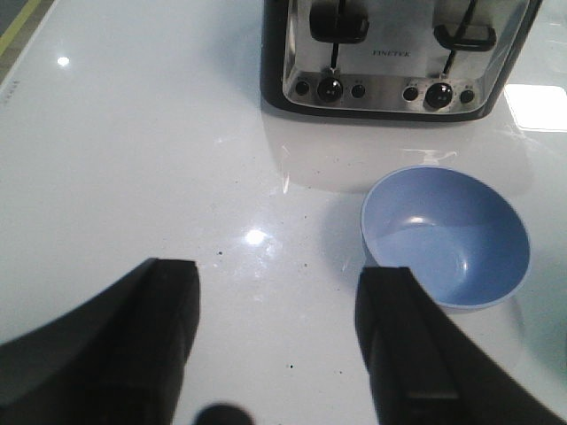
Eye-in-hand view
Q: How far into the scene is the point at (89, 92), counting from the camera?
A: 20.3in.
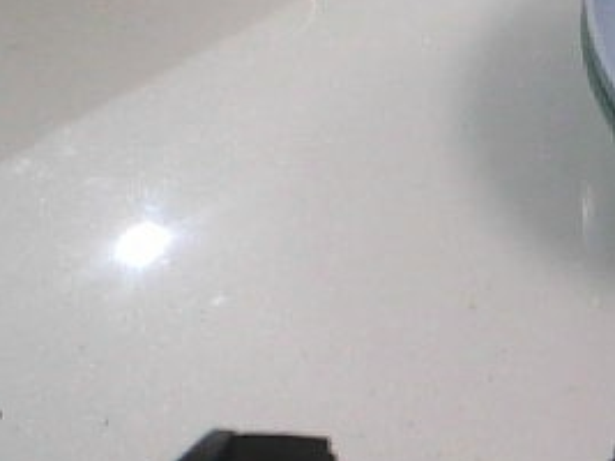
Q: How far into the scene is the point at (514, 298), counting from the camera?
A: 13.8in.
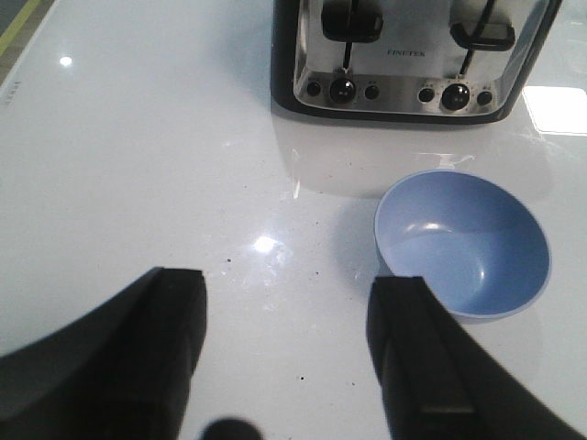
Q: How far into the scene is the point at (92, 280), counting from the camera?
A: 14.9in.
